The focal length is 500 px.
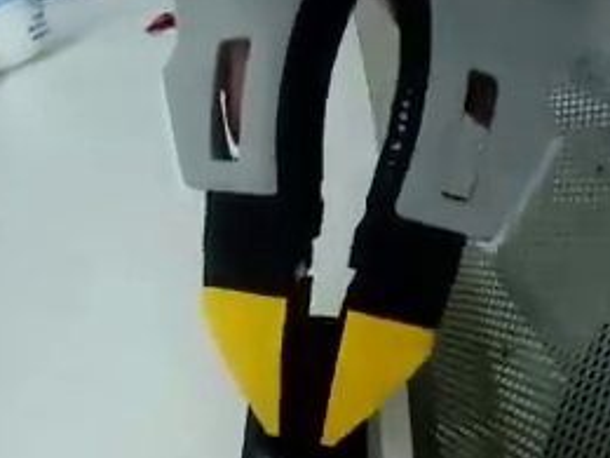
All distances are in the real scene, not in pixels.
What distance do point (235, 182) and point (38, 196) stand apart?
231mm

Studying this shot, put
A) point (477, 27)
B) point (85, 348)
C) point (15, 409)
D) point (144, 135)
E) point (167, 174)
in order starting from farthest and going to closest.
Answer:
point (144, 135) > point (167, 174) > point (85, 348) > point (15, 409) > point (477, 27)

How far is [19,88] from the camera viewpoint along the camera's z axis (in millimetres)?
491

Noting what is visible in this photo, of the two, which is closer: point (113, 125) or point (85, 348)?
point (85, 348)

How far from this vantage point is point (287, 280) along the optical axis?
113 millimetres

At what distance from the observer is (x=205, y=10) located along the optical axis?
98 millimetres

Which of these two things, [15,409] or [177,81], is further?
[15,409]

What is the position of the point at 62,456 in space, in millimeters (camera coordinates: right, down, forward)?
(-86, 73, 143)

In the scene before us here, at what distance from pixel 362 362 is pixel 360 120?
26.1 cm

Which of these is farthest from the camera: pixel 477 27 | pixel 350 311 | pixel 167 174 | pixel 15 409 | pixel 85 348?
pixel 167 174

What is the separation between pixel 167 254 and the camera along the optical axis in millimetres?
229

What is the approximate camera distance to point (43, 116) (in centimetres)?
39.9

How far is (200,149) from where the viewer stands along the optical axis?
0.108 m

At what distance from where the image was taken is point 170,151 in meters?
0.315

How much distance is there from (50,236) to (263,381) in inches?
7.24

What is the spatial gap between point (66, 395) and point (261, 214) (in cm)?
11.5

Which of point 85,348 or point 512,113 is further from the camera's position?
point 85,348

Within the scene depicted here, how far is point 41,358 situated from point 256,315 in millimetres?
120

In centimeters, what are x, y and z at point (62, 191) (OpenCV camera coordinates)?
(-14.8, -3.3, 28.4)

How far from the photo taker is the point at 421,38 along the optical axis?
0.311 ft

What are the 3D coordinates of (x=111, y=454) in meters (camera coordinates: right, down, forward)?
(-0.067, 0.072, 0.145)

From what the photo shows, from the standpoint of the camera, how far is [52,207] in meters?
0.270

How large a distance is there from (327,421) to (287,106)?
8.0cm
